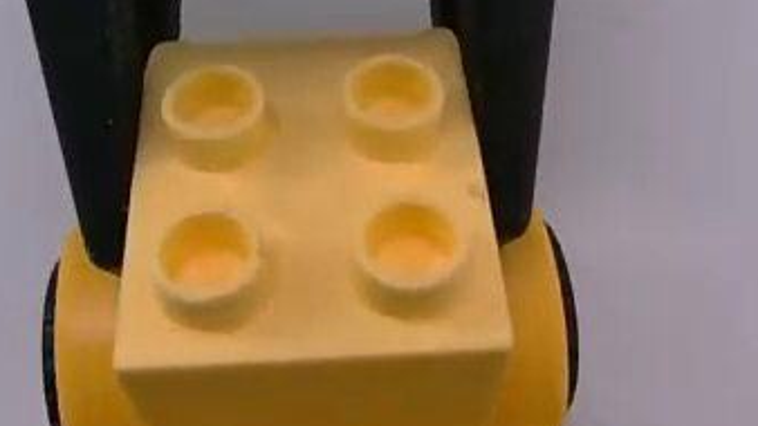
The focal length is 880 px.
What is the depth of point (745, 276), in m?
0.133
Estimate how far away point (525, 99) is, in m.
0.085
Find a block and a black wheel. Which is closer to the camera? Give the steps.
Block: at (312, 285), depth ~ 7.6 cm
Black wheel: at (561, 265), depth ~ 10.7 cm
Compare the depths: 7.6 < 10.7
Closer to the camera: block
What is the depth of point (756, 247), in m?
0.137
